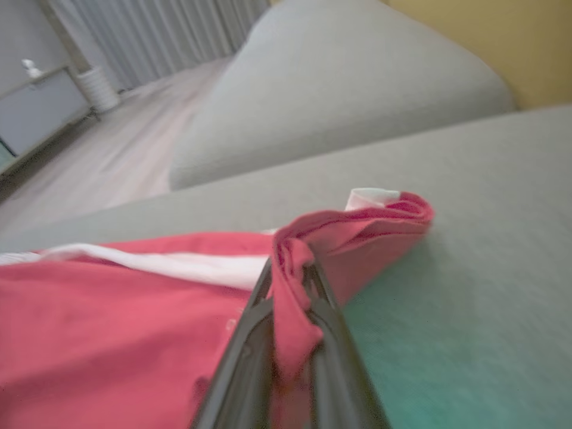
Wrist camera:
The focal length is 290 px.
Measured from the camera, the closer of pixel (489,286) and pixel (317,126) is pixel (489,286).
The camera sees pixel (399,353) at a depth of 4.9 inches.
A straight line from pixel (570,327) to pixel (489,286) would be 1.3 inches long.
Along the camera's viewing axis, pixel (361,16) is 32.3 inches out.
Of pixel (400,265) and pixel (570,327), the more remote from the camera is pixel (400,265).
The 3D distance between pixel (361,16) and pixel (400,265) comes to 34.5 inches.
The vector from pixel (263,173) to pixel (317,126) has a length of 6.8 inches.
